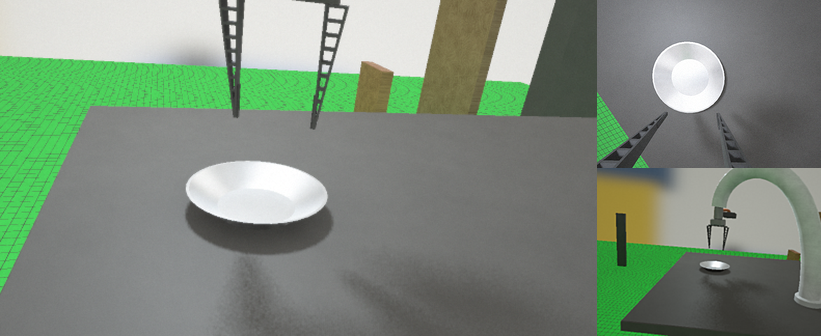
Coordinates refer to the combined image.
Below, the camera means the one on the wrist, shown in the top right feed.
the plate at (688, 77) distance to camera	26cm
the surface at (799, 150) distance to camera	31cm
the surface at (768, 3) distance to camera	23cm
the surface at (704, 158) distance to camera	31cm
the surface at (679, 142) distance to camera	30cm
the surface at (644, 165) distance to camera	118cm
